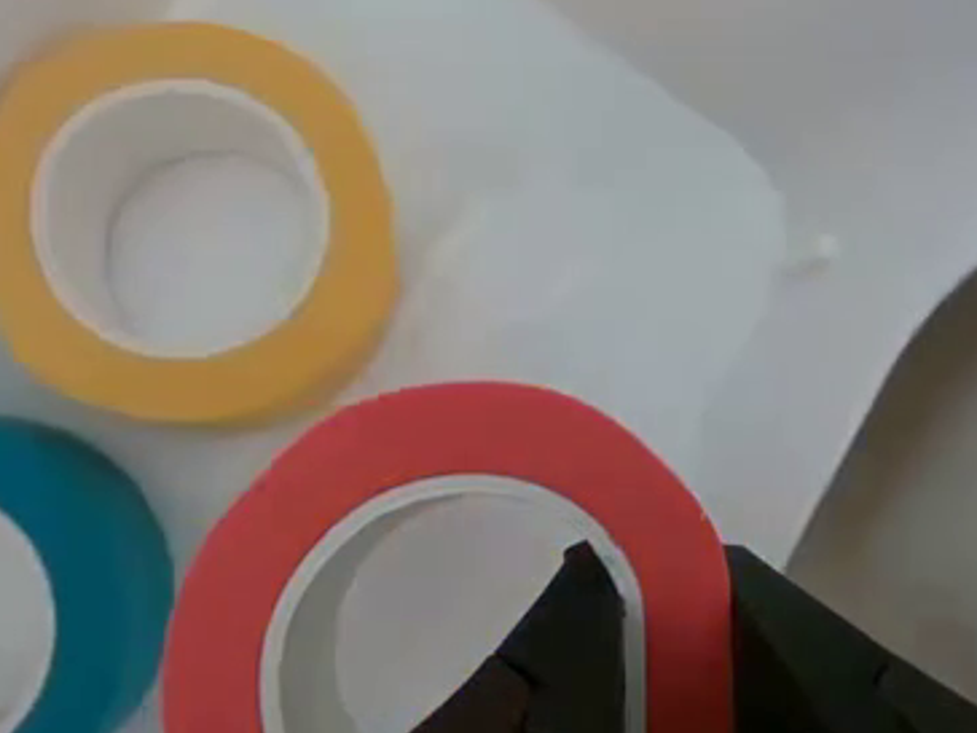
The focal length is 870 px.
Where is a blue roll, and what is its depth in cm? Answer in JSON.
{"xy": [14, 460], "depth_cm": 12.0}
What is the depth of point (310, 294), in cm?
12.9
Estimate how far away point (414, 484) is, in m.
0.090
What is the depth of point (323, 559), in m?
0.088
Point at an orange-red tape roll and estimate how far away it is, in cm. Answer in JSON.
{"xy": [460, 428], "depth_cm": 9.1}
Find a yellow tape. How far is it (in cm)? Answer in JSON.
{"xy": [288, 366], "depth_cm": 12.8}
